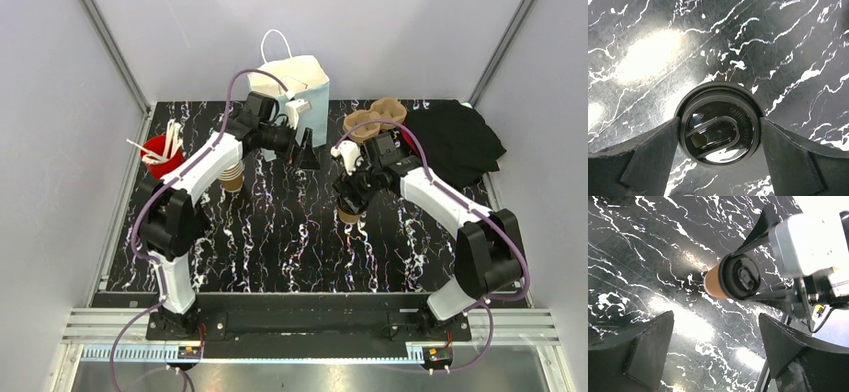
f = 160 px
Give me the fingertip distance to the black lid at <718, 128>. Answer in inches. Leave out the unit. 0.3
